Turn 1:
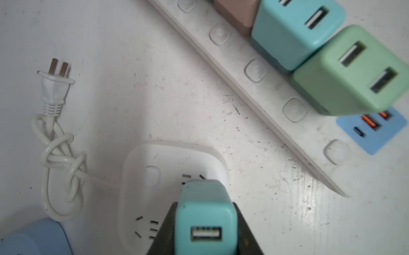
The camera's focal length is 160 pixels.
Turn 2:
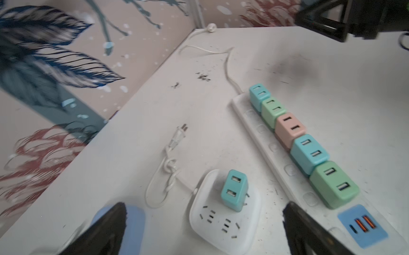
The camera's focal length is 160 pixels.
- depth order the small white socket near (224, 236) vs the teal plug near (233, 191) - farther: The small white socket
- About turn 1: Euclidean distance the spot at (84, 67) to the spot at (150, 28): 9.1 centimeters
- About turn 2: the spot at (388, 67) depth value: 33.6 centimeters
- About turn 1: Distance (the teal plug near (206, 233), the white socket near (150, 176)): 9.1 centimeters
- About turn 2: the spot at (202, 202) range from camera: 29.2 centimeters
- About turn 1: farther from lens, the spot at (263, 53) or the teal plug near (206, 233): The spot at (263, 53)
